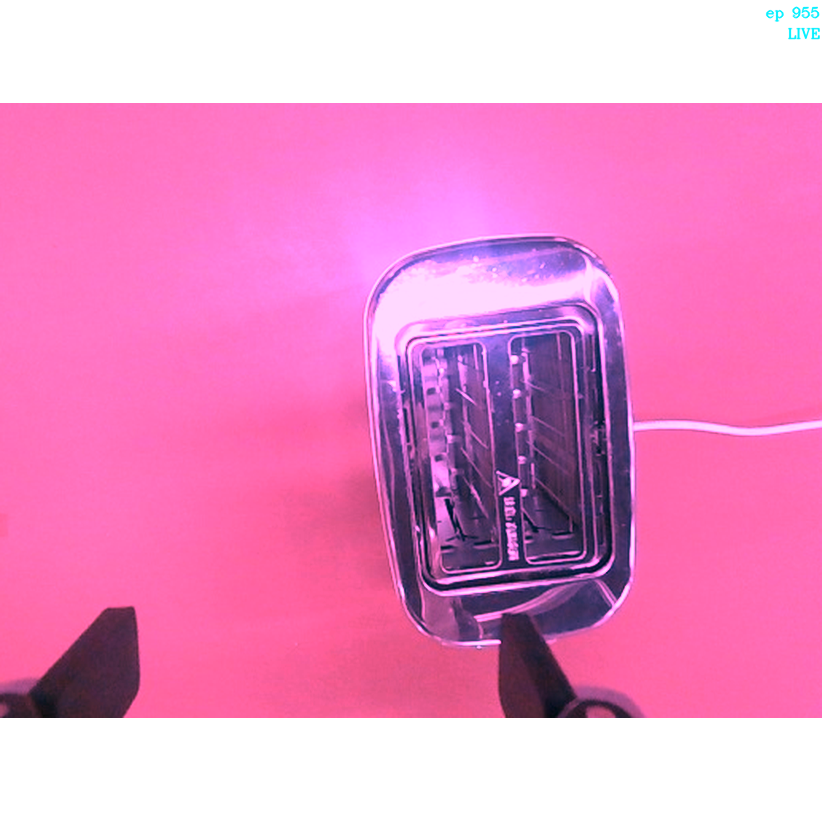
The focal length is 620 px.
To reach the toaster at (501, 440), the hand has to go right.
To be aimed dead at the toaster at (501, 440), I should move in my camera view up.
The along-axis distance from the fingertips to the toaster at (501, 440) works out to twenty-one centimetres.
